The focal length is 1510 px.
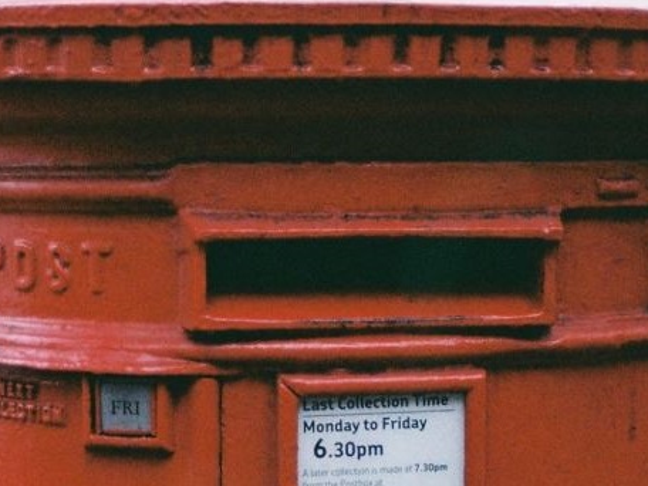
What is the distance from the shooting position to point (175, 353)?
1687mm

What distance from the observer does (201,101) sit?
65.1 inches

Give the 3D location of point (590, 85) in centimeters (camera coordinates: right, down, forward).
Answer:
(30, -18, 171)

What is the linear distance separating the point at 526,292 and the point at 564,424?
0.16 meters

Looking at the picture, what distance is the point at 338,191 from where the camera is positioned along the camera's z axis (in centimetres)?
170

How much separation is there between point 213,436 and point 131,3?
49 centimetres

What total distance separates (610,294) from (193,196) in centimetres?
52

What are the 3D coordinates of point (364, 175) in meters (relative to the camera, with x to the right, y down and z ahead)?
(0.05, -0.08, 1.71)

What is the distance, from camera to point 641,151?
1844mm

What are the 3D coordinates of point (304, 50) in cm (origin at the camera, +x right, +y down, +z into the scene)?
(-2, -20, 160)

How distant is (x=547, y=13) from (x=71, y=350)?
0.65m

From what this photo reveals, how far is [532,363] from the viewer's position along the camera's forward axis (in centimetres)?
176

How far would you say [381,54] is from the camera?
161cm

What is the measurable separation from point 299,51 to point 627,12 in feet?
1.24

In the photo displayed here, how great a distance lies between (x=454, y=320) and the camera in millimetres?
1721

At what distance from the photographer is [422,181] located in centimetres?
173

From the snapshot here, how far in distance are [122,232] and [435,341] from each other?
0.38m

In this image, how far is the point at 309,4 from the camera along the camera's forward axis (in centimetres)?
159
